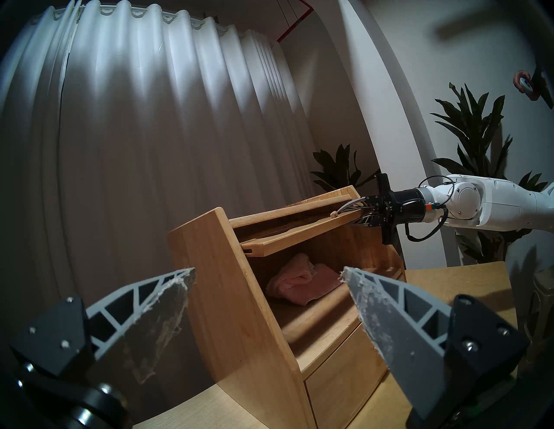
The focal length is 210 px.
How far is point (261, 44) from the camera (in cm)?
189.2
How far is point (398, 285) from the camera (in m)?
0.078
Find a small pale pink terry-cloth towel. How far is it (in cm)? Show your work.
Pixel: (301, 282)
Endpoints: (284, 266), (316, 298)
Size in the image = √((316 - 284)² + (298 - 266)²) = 45 px
Real size ≈ 9.9 cm
Depth = focal length × real size / size in the image = 210 × 9.9 / 45 = 46.2 cm
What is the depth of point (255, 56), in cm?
178.2
